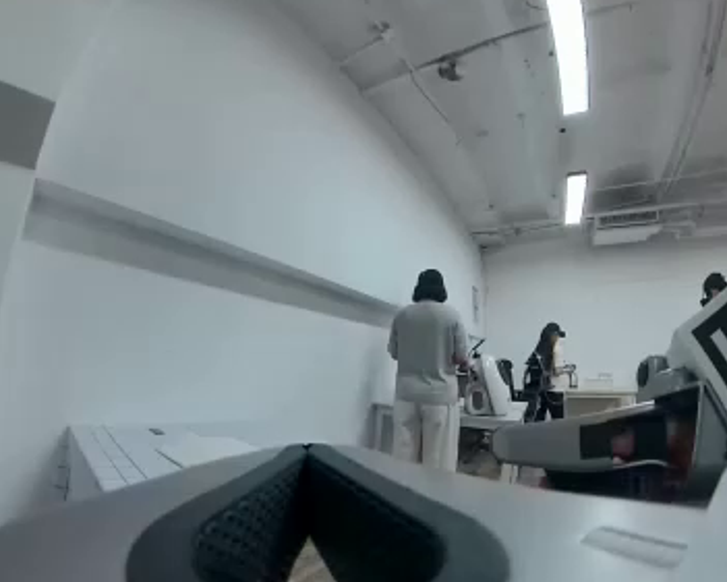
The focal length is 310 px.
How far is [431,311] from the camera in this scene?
1.94m

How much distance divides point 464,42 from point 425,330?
192.7 centimetres

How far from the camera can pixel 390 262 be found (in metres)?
2.27

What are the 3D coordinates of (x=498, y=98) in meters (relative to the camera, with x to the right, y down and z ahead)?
(1.213, -1.660, 2.449)

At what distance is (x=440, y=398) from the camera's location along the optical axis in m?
1.90

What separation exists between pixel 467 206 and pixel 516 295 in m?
1.94

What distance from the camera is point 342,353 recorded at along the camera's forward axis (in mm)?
1942

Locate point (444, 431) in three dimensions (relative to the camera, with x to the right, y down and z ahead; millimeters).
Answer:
(534, 892, 1902)

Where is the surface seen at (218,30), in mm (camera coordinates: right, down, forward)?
(-589, -1167, 1048)

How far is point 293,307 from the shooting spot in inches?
62.30

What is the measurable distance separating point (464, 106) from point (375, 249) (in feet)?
5.49

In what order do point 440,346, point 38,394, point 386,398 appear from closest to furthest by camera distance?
point 38,394
point 440,346
point 386,398

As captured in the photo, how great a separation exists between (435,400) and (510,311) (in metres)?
3.79

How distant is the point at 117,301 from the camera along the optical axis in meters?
0.83

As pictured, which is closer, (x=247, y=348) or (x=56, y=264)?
(x=56, y=264)

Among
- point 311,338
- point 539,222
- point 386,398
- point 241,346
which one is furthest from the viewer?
point 539,222

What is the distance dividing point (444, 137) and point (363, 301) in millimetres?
1824

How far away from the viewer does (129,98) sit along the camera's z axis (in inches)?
29.26

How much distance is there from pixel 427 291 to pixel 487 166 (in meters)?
2.25

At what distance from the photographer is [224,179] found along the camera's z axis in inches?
42.58

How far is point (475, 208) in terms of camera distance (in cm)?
418.5

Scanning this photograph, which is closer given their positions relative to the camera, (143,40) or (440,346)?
(143,40)

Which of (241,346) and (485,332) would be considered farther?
(485,332)
